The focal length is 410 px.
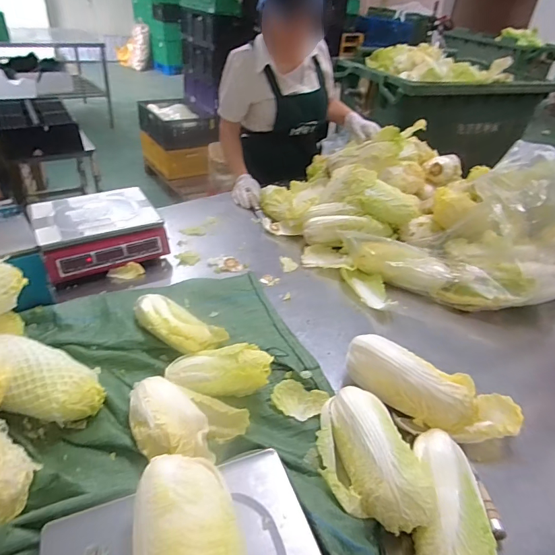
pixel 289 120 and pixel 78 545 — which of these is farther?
pixel 289 120

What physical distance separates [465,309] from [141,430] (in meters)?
0.82

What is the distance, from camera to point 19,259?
796 mm

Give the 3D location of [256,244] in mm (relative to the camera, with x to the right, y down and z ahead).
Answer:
(-63, -102, 1256)

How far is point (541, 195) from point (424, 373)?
2.308ft

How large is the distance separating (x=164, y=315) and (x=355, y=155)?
77.7 centimetres

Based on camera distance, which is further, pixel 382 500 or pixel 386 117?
pixel 386 117

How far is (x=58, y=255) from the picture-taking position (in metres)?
0.95

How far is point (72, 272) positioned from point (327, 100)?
1172 millimetres

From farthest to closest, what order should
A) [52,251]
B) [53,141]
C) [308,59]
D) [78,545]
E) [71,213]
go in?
1. [53,141]
2. [308,59]
3. [71,213]
4. [52,251]
5. [78,545]

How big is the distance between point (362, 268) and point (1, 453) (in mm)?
869

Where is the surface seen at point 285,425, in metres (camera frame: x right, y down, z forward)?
(0.014, 0.260, 0.719)

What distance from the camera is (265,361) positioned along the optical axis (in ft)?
2.48

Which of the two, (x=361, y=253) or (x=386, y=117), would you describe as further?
(x=386, y=117)

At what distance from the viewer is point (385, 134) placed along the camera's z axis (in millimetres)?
1293

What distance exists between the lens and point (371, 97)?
2.47m

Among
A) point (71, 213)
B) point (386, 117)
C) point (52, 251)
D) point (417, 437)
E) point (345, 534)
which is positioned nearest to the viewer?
point (345, 534)

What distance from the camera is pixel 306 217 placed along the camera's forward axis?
3.982 feet

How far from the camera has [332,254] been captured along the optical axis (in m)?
1.18

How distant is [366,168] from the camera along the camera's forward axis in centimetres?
126.9

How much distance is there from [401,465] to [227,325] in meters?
0.47

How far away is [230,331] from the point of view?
0.87 metres

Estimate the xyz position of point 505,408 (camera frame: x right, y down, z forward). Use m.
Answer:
(0.417, 0.239, 0.747)
